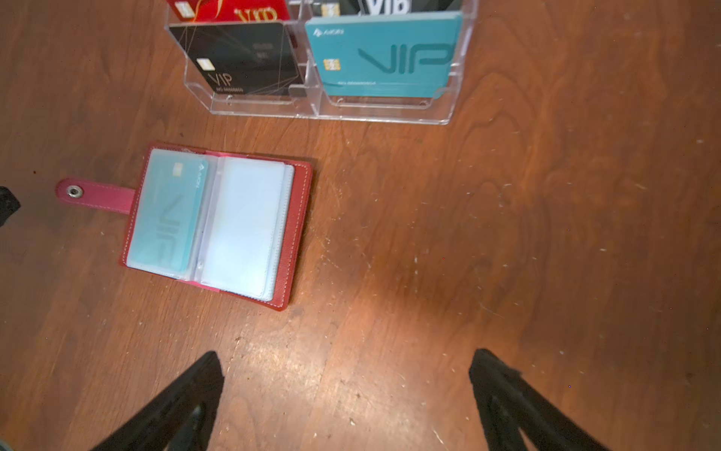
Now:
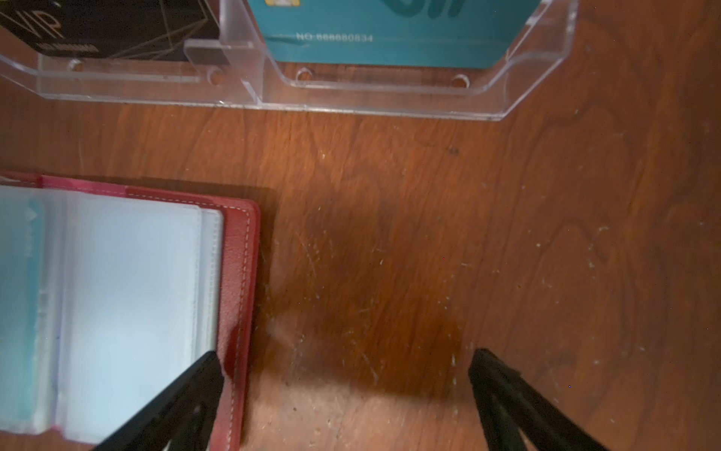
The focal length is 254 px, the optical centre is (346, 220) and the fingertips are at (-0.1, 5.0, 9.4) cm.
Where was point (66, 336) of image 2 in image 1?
[207, 231]
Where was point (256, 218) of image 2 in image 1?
[310, 171]
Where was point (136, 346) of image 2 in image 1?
[242, 238]
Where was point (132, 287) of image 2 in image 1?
[244, 205]
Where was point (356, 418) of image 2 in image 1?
[356, 290]
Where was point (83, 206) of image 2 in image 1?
[226, 163]
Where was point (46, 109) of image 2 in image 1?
[211, 119]
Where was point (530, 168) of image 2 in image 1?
[463, 150]
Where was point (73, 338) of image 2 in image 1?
[211, 232]
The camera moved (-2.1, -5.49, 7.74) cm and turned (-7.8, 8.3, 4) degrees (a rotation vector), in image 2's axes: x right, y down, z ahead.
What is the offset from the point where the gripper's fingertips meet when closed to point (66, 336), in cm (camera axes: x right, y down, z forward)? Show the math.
Same point in image 1: (207, 231)
Lens distortion: small
With the camera's turn undone = (207, 231) rotated by (7.8, -8.3, -4) degrees = (155, 208)
Parallax in y = 208 - 336 = -128 px
Pixels from centre = 208 - 220 = -12 px
Depth = (focal length * move down - pixels from centre * move ahead) / parallax = (254 * (-5.49) - (-12) * 7.74) / (-128) = (-1394.46 - (-92.88)) / (-128) = -1301.58 / (-128) = 10.2 cm
Right of the camera: about -11.3 cm
Down from the camera: about 4.4 cm
From the fingertips = (right, down, depth) - fingertips = (-11.3, 4.4, 10.2) - (-0.1, 5.0, 9.4) = (-11.2, -0.6, 0.8) cm
Between the fingers? no
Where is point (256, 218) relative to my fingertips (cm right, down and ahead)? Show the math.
Same point in image 1: (310, 171)
Lens distortion: small, but non-square pixels can throw off triangulation
Estimated depth: about 9.7 cm
Right of the camera = (x - centre x) * depth / focal length = (256 - 346) * 9.7 / 254 = -3.4 cm
Down from the camera = (y - centre y) * depth / focal length = (218 - 220) * 9.7 / 254 = -0.1 cm
From the fingertips = (right, down, depth) - fingertips = (-3.4, -0.1, 9.7) - (-0.1, 5.0, 9.4) = (-3.3, -5.1, 0.3) cm
Between the fingers? no
